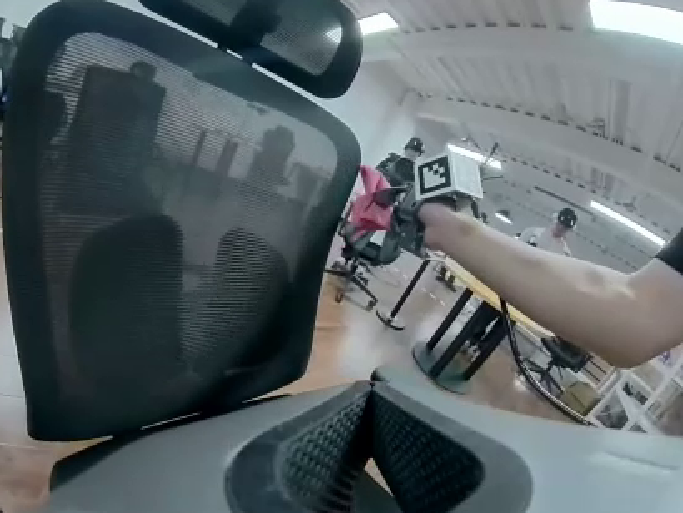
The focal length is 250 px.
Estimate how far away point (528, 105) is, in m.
2.678
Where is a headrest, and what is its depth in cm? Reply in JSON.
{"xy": [302, 42], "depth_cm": 29.7}
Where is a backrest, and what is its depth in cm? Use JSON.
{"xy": [175, 190], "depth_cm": 24.1}
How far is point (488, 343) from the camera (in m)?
1.812
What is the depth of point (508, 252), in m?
0.279
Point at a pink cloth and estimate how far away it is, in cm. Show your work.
Position in the image: (368, 217)
Endpoints: (367, 230), (380, 174)
Apparent size = √((380 − 367)² + (230 − 174)²) = 57 px
Physical size ≈ 11.4 cm
Distance from the camera = focal length × physical size / apparent size = 250 × 11.4 / 57 = 50.0 cm
